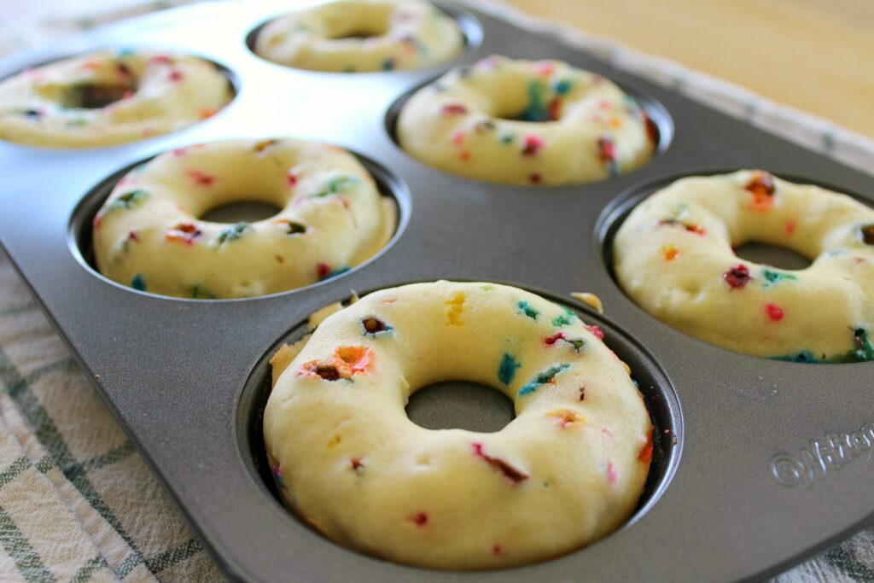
Looking at this photo, is the point at (x=506, y=396) farther from the camera than the baked donut located at (x=458, y=468)? (yes/no)
Yes
Q: distance between the baked donut located at (x=458, y=468) and the green sprinkle located at (x=542, y=378) (centimeters)?
3.4 cm
Does the point at (x=868, y=288) appear deeper in the image than the red sprinkle located at (x=500, y=465)? (yes/no)
Yes
Find the depth of the green sprinkle located at (x=542, y=378). In centimeters, please.
25.3 cm
I want to know how far the point at (x=547, y=228) is from the camera. In centimeters, please.
30.7 cm
